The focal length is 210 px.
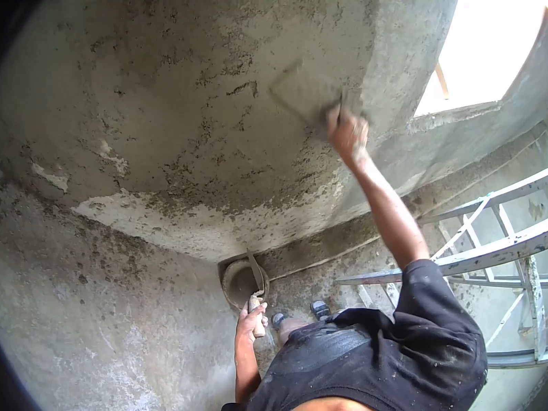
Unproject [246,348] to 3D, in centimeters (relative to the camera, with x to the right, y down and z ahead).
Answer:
(-7.9, 37.1, 45.6)

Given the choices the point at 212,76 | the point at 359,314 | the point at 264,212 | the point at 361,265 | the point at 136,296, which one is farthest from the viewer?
the point at 361,265

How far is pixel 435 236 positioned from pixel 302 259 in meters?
1.12

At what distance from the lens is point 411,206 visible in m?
1.35

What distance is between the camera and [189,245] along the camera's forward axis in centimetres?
85.4

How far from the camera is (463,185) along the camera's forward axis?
126.9 cm

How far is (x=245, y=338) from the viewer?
479 mm

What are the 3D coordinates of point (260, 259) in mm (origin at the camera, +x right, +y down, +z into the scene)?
(-94, 368, 1416)

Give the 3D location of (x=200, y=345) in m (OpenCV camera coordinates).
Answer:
(-0.319, 0.576, 0.696)

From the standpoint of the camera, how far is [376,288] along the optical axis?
4.172 ft

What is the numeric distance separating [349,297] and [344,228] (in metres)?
0.49

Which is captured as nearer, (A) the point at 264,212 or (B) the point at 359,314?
(B) the point at 359,314

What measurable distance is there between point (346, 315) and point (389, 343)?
232 mm

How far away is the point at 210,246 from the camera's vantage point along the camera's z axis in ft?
3.10

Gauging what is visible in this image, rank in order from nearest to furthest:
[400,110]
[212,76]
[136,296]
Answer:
[212,76]
[400,110]
[136,296]

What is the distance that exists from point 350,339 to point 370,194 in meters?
0.28

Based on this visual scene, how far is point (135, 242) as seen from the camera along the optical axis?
608 millimetres

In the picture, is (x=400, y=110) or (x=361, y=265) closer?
(x=400, y=110)

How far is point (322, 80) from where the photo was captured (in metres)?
0.32

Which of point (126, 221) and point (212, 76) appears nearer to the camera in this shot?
point (212, 76)

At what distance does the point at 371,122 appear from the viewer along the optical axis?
471 millimetres

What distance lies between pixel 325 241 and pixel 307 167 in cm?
90.6

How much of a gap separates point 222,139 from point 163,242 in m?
0.55
